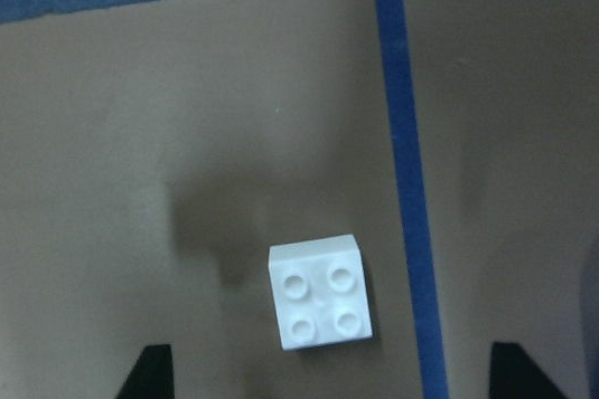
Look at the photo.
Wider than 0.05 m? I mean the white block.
No.
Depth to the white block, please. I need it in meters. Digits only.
0.173
